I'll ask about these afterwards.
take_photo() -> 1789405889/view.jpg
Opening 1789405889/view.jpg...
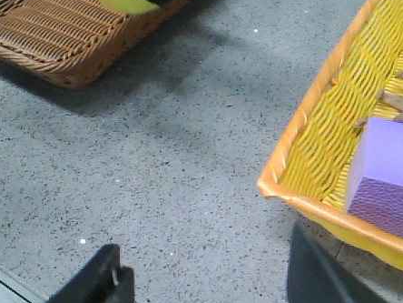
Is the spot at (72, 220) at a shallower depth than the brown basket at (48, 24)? Yep.
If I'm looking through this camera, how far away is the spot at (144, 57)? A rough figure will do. 510 millimeters.
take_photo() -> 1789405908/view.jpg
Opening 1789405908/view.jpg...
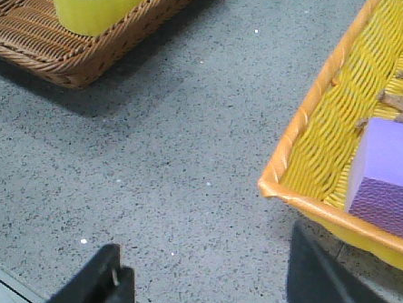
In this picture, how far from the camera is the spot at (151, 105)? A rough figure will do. 460 millimeters.
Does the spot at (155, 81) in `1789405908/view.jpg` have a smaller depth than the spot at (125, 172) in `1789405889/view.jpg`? Nope.
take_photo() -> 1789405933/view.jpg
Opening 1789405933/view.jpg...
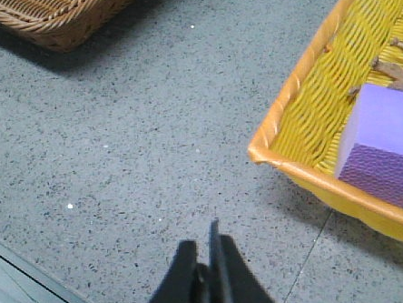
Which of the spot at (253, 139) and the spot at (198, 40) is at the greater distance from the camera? The spot at (198, 40).
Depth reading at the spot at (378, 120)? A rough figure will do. 298 millimeters.
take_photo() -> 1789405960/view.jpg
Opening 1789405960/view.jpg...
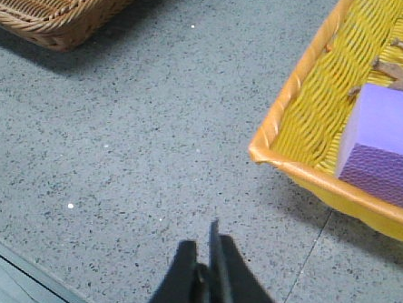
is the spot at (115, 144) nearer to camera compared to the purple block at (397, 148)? Nope.
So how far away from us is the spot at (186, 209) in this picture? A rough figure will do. 349 millimeters.
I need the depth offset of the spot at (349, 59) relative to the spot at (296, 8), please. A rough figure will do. -106 millimeters.
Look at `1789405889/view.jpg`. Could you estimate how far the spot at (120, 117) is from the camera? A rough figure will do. 449 millimeters.
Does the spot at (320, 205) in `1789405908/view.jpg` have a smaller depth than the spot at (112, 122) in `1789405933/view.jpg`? Yep.
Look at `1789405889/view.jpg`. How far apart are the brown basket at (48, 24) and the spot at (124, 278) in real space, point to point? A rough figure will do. 501 millimeters.
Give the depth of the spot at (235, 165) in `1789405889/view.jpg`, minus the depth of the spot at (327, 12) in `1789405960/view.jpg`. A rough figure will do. -94 millimeters.
